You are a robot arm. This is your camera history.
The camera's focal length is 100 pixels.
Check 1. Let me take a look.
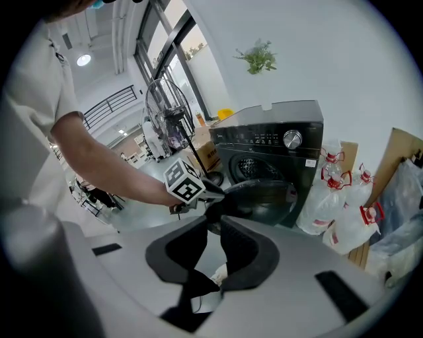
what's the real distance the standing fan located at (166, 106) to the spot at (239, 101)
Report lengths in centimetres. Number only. 296.4
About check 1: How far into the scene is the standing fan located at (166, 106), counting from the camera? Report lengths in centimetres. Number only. 289.0
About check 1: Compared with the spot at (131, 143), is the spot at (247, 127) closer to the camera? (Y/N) Y.
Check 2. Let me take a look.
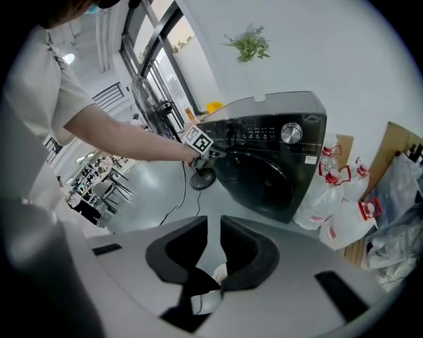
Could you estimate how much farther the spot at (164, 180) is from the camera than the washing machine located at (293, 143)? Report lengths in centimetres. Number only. 163.3
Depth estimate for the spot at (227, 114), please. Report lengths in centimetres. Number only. 44.0
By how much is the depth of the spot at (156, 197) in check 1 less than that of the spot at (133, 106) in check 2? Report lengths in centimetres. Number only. 299.5
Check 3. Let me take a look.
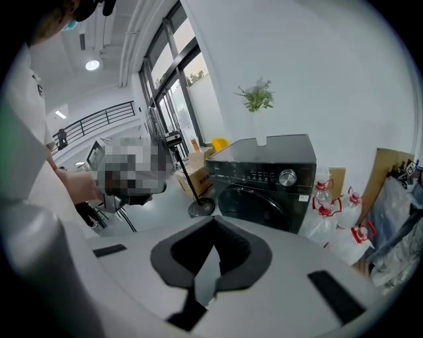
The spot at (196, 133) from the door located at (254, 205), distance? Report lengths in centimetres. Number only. 201.7
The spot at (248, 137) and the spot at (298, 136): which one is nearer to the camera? spot at (298, 136)
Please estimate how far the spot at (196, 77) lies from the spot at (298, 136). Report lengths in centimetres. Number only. 197.3
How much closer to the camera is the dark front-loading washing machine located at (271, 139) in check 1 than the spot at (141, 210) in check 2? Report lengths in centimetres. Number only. 114.2
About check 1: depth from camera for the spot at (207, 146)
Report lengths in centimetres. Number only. 154.2
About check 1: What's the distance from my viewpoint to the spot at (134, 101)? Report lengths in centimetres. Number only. 337.5
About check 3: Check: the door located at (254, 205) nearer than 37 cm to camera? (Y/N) N.
